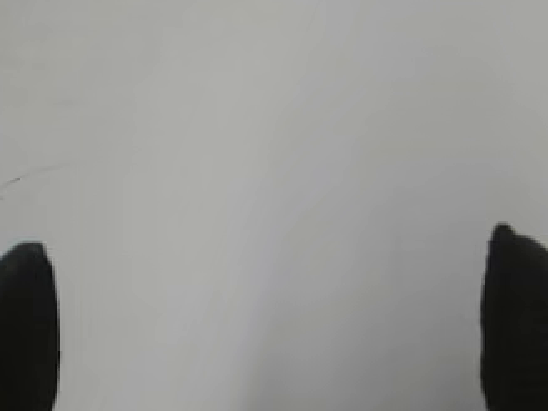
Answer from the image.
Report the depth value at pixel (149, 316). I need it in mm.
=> 347 mm, roughly.
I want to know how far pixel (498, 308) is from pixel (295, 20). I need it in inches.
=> Just about 12.8 in.
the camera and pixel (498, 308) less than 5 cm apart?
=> nope
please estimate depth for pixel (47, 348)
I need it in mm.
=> Maybe 118 mm.
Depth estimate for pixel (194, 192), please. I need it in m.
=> 0.374 m or so.
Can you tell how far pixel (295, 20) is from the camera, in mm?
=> Pixel (295, 20) sits about 421 mm away.
